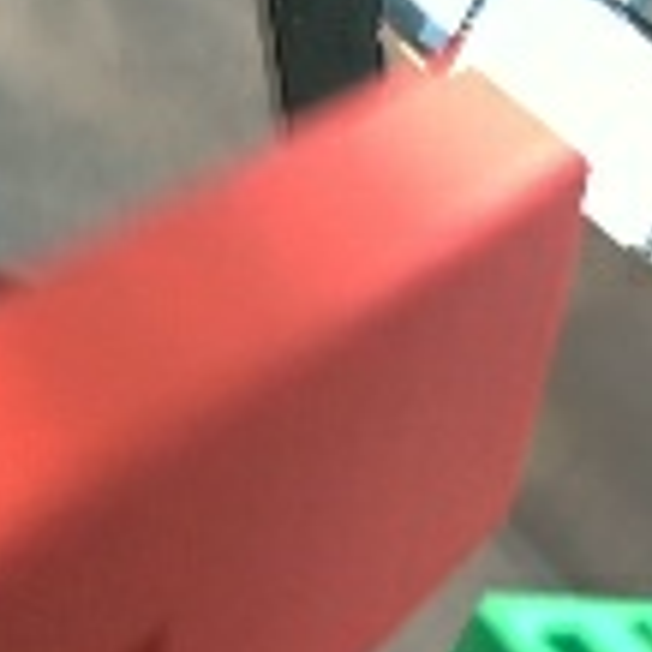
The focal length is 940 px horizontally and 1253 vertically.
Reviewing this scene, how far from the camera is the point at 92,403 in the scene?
89 mm

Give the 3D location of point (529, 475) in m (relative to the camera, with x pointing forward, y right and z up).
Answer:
(0.552, 0.123, -0.068)

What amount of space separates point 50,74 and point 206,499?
0.36 m

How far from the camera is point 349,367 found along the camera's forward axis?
10.6 cm

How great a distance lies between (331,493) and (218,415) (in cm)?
2.7

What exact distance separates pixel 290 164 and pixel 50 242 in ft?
1.01

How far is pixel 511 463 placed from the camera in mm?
156

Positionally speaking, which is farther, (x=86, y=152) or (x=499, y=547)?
(x=499, y=547)

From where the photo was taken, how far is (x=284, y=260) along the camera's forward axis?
10.5cm

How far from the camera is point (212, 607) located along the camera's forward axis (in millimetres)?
106

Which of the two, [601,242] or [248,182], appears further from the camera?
[601,242]

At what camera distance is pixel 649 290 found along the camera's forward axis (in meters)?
0.55

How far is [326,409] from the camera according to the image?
106 millimetres

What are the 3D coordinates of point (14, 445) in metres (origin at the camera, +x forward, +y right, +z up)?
(0.085, -0.027, -0.008)

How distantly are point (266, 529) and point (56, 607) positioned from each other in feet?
0.09

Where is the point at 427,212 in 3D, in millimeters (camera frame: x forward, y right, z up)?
(113, 12, 10)

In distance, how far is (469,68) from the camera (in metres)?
0.13

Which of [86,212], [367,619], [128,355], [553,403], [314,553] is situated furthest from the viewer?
[553,403]

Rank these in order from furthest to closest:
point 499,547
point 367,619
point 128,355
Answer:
1. point 499,547
2. point 367,619
3. point 128,355

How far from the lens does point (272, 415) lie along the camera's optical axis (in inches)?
3.88

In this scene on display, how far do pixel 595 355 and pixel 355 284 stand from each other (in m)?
0.48

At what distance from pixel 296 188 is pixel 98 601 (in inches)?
1.66

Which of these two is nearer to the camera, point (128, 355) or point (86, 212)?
point (128, 355)
